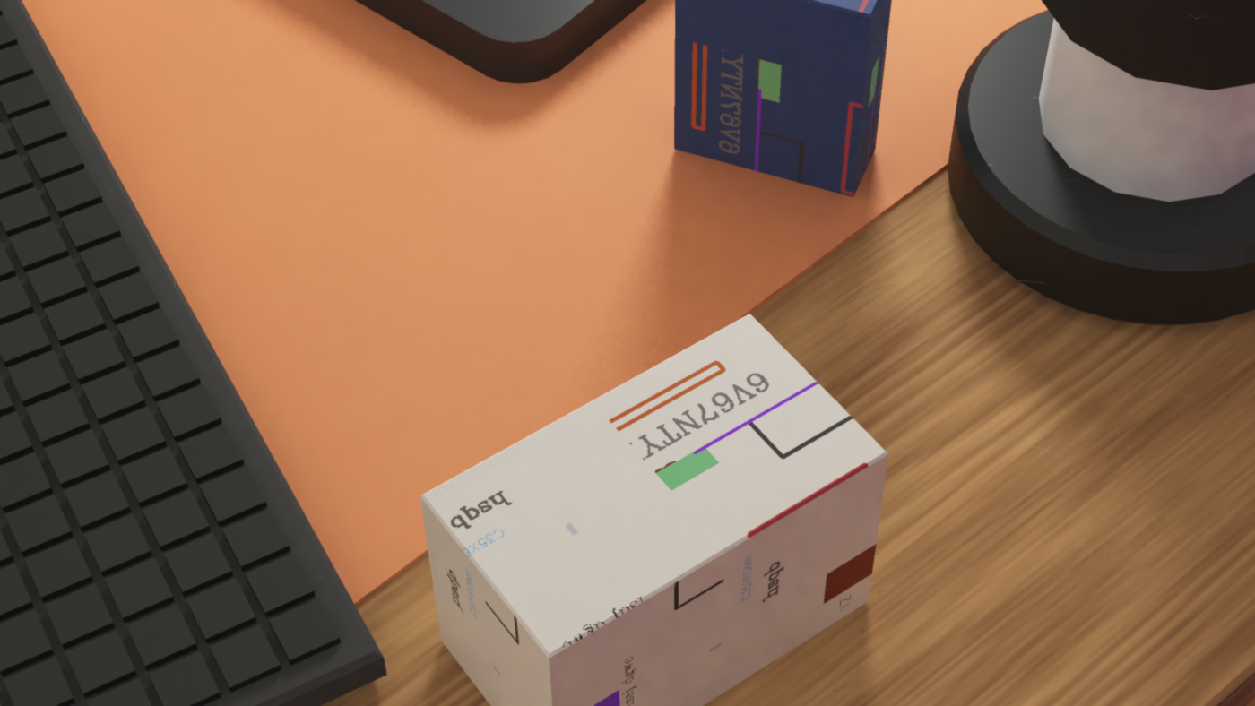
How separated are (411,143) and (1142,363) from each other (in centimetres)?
27.7

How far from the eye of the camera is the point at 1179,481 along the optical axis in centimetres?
67.6

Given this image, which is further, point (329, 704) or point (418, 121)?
point (418, 121)

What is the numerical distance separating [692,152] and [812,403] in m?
0.194

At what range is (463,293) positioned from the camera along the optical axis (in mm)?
730

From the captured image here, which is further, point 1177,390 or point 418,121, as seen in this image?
point 418,121

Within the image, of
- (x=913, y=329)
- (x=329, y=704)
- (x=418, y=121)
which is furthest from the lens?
(x=418, y=121)

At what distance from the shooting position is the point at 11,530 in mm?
650

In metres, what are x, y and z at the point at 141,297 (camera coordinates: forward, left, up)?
(0.708, 0.165, 0.019)

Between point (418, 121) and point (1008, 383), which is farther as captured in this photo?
point (418, 121)

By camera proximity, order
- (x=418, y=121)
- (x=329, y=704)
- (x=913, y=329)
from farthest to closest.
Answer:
1. (x=418, y=121)
2. (x=913, y=329)
3. (x=329, y=704)

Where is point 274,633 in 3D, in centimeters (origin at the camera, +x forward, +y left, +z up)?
(62.4, 10.5, -8.4)

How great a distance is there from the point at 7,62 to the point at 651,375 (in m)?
0.319

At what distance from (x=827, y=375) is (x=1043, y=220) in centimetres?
8.9

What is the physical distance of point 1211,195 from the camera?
70.7 centimetres

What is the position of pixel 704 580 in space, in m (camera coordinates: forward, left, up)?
(0.571, -0.021, -0.062)

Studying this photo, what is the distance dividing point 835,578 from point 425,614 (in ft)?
0.419

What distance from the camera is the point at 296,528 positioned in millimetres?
649

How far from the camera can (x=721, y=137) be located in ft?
2.490

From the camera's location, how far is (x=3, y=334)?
2.289 ft

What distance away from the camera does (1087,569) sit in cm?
65.4

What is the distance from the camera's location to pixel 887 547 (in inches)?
26.01

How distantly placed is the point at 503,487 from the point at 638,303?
15.8 cm
